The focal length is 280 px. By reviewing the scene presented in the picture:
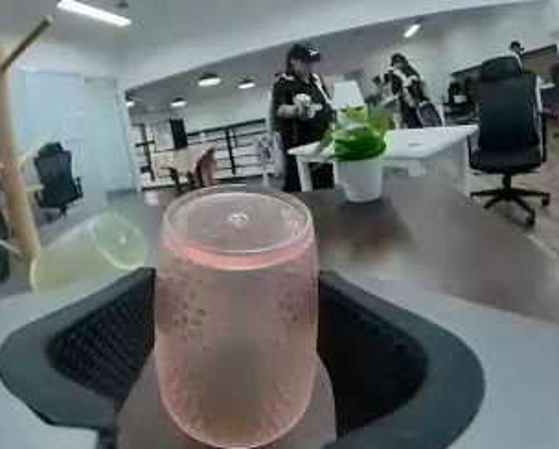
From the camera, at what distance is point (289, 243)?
0.299ft

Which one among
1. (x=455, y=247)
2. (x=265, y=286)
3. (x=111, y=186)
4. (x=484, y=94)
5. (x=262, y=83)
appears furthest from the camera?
(x=262, y=83)

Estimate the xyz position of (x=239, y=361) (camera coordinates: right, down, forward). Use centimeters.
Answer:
(-1.3, 4.9, 9.9)

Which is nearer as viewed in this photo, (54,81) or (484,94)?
(484,94)

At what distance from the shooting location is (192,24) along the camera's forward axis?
12.062 feet

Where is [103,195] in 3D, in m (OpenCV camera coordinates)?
(-2.910, -0.333, 4.134)

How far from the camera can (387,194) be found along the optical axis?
2.122 ft

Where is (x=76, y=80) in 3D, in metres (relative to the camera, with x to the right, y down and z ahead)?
(-3.253, -2.112, 3.285)

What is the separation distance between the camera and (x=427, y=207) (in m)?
0.532

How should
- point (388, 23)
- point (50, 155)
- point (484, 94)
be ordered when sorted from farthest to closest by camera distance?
point (388, 23)
point (50, 155)
point (484, 94)

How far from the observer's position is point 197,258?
8.7cm

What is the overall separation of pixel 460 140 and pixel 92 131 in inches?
190.68

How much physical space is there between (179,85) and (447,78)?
6.037 meters

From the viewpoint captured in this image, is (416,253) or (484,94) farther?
(484,94)

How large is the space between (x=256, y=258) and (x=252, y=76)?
5.850 m

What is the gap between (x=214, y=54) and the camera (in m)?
3.911

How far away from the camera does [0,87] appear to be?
0.518ft

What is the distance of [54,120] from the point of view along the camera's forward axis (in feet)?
10.041

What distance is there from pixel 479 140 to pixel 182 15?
4640 mm

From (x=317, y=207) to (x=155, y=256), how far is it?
0.368m

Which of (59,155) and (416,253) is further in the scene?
(59,155)

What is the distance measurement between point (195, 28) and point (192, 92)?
178.3 cm

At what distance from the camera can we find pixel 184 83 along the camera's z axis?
5206 mm
